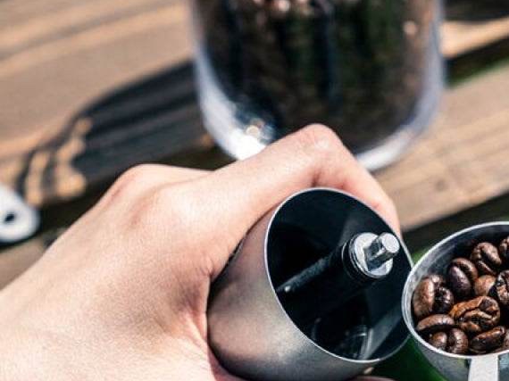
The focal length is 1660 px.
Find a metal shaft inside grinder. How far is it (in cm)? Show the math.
Position in the image: (337, 277)
Edge pixels: (286, 310), (396, 239)
Apparent size = sqrt((396 - 286)^2 + (310 - 239)^2) = 131 px
Actual size ≈ 3.8 cm
Distance from the camera = focal length * actual size / apparent size = 1660 * 3.8 / 131 = 48.2 cm
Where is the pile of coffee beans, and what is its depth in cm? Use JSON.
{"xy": [488, 297], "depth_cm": 48.2}
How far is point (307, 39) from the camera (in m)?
0.551
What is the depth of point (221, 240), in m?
0.499
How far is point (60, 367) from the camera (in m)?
0.514
